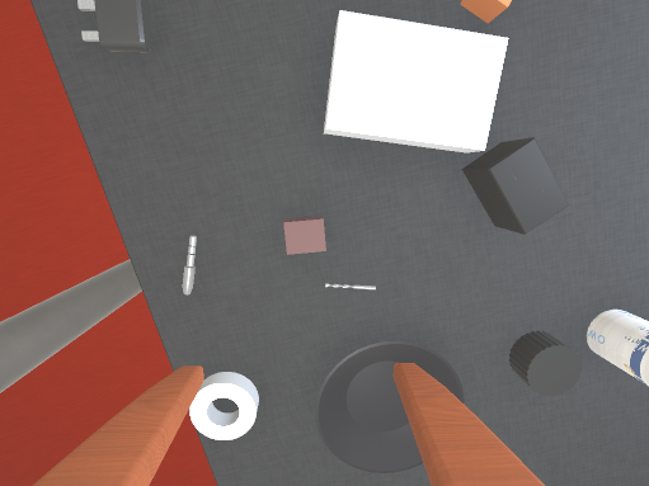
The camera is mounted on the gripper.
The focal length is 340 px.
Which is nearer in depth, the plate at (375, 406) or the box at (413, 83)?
The box.

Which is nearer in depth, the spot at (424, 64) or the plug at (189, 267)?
The spot at (424, 64).

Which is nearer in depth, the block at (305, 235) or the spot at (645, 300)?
The block at (305, 235).

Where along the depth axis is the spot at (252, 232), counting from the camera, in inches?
12.7 inches.

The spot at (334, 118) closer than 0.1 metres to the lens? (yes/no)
No.

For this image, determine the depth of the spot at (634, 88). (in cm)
31.4 centimetres.

